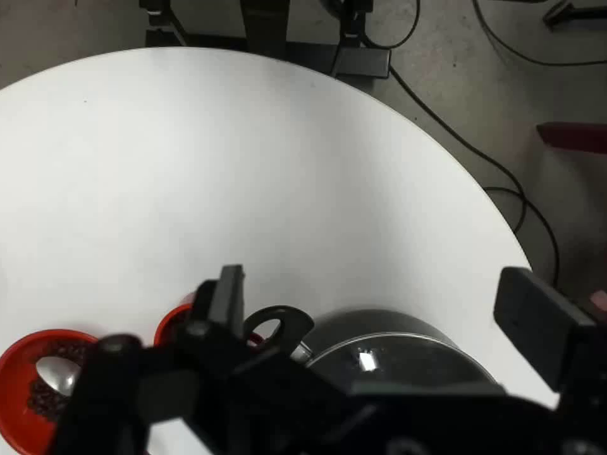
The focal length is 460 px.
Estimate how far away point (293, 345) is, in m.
0.448
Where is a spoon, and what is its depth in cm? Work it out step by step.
Location: (59, 370)
Endpoints: (49, 386), (63, 358)
Span in the image = √((63 − 49)² + (386 − 358)²) = 31 px
Physical span ≈ 3.6 cm
Depth = focal length × physical span ÷ span in the image = 460 × 3.6 ÷ 31 = 53.4 cm
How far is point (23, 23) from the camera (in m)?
1.234
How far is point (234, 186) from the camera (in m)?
0.530
